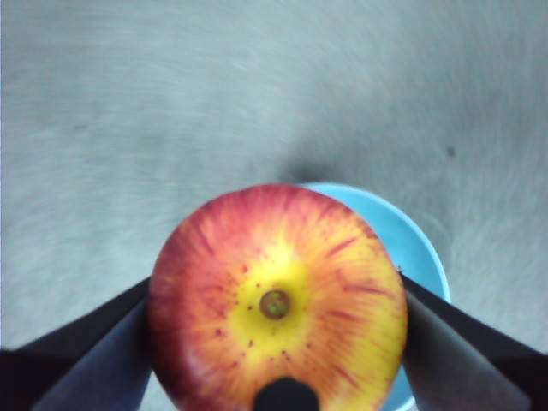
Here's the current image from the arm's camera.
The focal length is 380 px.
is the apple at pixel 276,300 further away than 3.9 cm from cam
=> yes
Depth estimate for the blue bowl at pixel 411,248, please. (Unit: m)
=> approx. 0.199 m
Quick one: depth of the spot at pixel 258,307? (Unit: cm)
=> approx. 8.7 cm
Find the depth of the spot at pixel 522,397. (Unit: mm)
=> approx. 69 mm
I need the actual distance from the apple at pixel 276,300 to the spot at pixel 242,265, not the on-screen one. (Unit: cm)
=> approx. 1.1 cm
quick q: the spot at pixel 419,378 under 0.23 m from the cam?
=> yes
